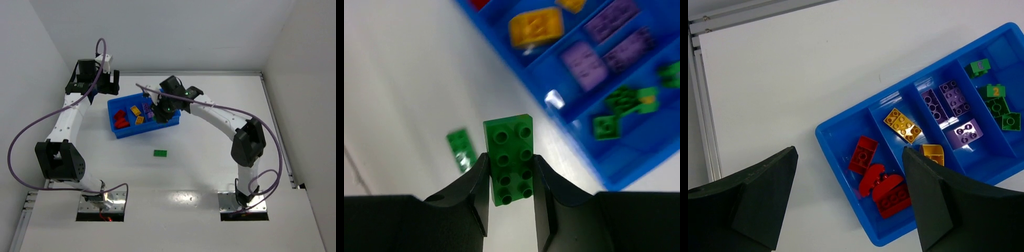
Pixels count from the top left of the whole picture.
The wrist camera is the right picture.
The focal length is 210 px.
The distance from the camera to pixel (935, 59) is 39.1 cm.
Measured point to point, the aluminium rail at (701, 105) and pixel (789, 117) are 19.5 cm apart.
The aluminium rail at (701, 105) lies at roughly 41.8 cm from the camera.
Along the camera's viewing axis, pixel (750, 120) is 39.7 cm out.
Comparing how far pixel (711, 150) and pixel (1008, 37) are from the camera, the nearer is pixel (1008, 37).
